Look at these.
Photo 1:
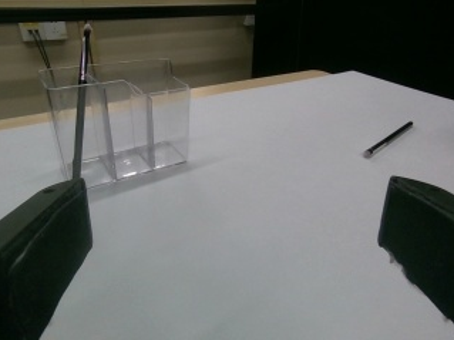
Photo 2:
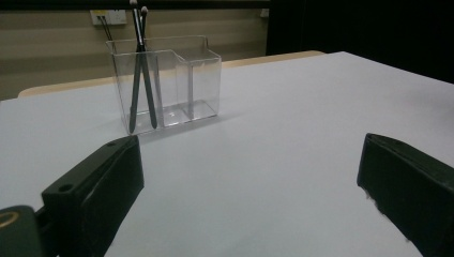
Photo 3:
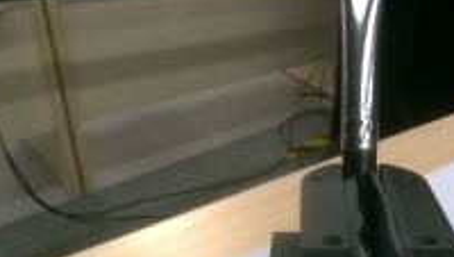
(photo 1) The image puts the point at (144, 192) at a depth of 12 in.
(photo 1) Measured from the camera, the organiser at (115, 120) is 11 in away.
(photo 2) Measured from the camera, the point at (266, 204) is 8 in away.
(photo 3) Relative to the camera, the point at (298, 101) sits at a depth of 89 in.
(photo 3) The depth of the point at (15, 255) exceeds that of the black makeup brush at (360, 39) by 53 in.
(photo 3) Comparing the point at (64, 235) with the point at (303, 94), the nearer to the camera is the point at (64, 235).
